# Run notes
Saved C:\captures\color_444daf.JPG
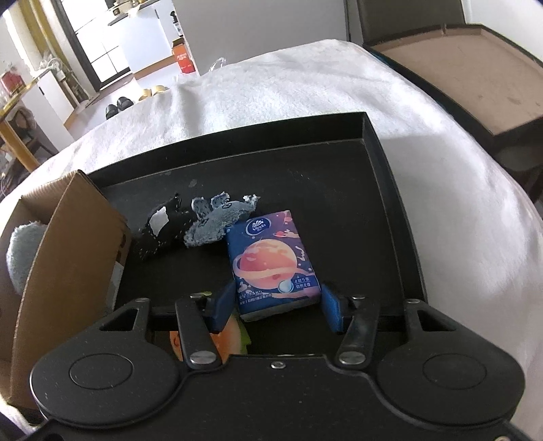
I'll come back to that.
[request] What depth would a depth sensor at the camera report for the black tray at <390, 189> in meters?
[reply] 0.177 metres
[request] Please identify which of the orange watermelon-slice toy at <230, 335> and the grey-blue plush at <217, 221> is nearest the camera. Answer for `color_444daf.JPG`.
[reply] the orange watermelon-slice toy
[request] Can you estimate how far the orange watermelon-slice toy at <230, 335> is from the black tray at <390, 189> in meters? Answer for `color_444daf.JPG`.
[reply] 0.150 metres
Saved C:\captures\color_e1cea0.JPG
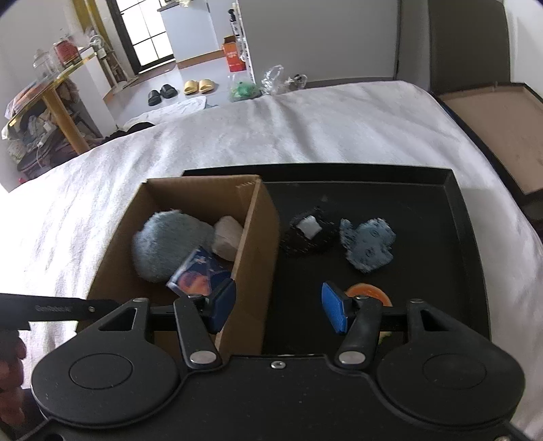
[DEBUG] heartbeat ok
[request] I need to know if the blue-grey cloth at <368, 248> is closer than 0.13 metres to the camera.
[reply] no
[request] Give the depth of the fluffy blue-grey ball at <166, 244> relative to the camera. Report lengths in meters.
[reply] 0.225 metres
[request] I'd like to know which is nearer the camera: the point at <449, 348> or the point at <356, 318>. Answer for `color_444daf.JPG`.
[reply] the point at <449, 348>
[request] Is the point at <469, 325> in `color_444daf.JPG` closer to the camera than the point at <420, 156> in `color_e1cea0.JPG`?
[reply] yes
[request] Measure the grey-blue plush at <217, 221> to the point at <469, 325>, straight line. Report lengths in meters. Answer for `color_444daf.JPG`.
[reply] 0.199 metres
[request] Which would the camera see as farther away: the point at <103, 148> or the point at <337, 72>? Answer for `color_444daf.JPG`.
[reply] the point at <103, 148>
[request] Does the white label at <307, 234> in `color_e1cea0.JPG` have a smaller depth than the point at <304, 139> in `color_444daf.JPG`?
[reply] no
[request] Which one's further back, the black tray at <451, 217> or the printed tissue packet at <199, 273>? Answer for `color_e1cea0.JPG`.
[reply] the black tray
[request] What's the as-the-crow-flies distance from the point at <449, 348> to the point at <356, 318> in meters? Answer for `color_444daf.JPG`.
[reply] 0.033 metres
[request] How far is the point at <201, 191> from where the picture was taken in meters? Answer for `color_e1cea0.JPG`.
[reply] 0.263 metres
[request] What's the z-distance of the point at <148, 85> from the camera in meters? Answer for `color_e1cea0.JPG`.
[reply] 2.021 metres
